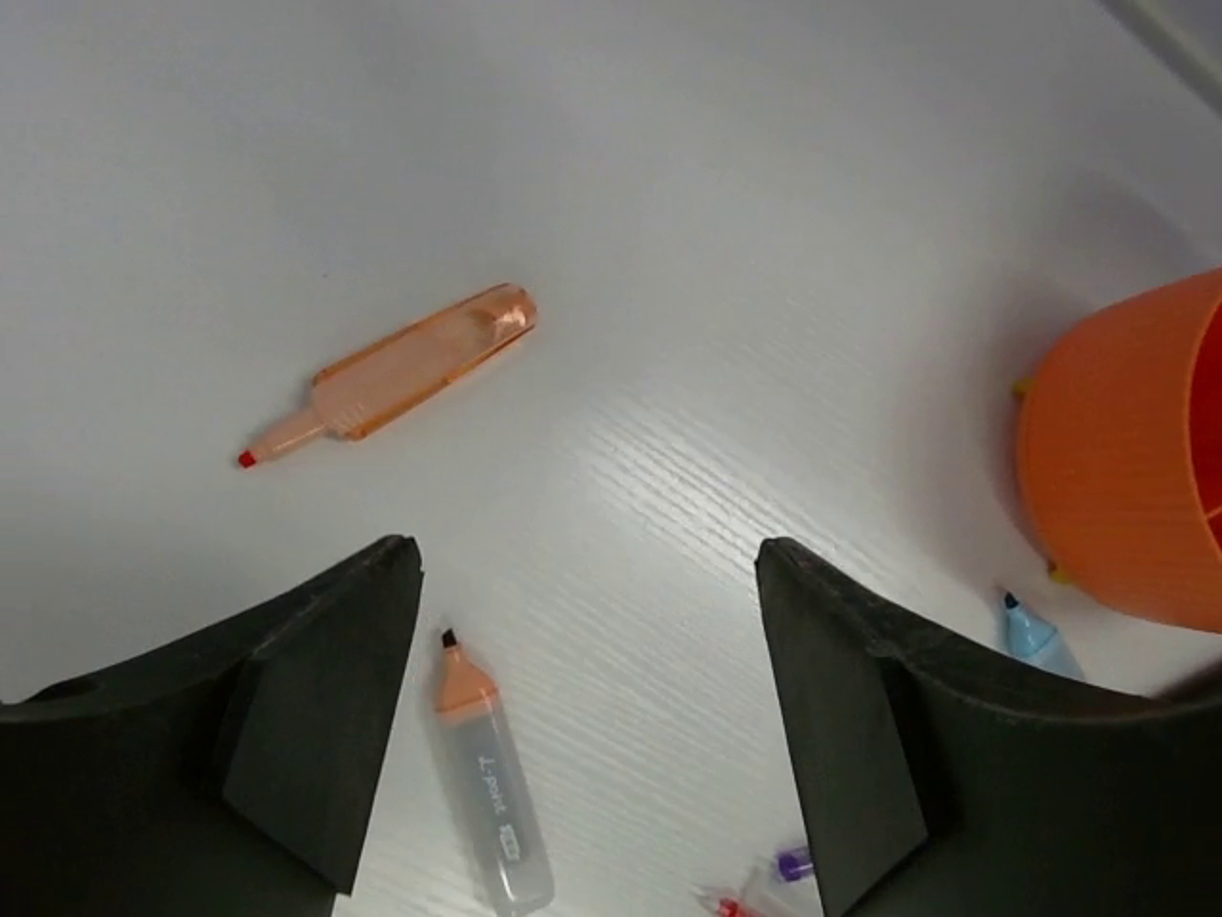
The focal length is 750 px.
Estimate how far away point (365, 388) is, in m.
0.26
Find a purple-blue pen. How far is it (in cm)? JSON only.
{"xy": [795, 864], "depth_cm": 29.5}
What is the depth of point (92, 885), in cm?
6.3
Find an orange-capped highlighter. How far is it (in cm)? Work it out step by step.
Location: (401, 371)
Edges: (238, 457), (533, 304)
Size in pixels = √((533 − 238)² + (457 − 304)²) = 332 px
True size ≈ 11.6 cm
Distance = focal length × true size / size in pixels = 750 × 11.6 / 332 = 26.2 cm
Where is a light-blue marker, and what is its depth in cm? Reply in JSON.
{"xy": [1033, 640], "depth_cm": 32.5}
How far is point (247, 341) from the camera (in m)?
0.26
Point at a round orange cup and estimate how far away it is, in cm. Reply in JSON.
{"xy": [1121, 405], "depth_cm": 27.0}
